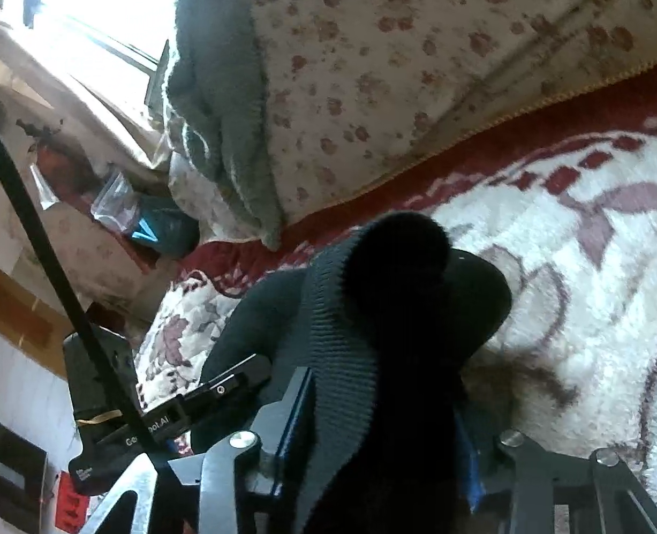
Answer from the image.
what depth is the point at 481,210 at Roughly 8.3 inches.
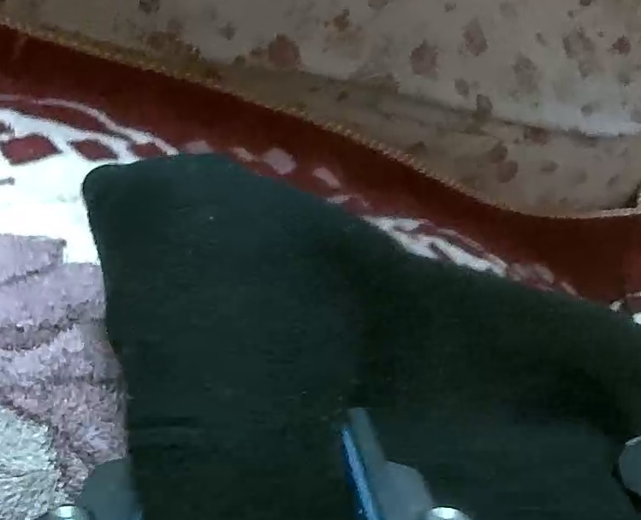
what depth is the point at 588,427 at Roughly 6.5 inches.
